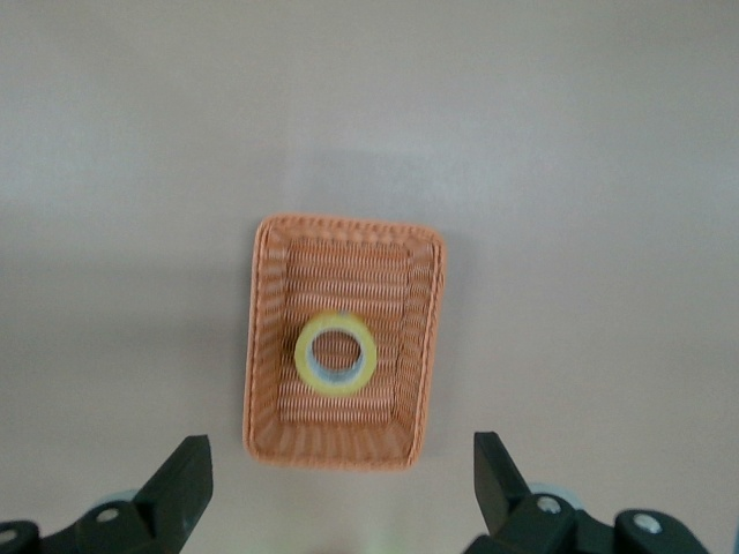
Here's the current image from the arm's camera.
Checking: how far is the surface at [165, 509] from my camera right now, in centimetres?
11.6

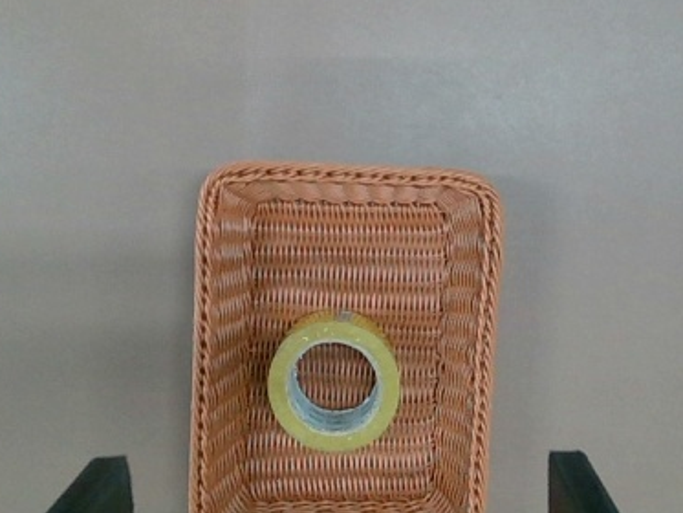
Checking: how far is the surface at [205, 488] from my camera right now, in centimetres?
61.6

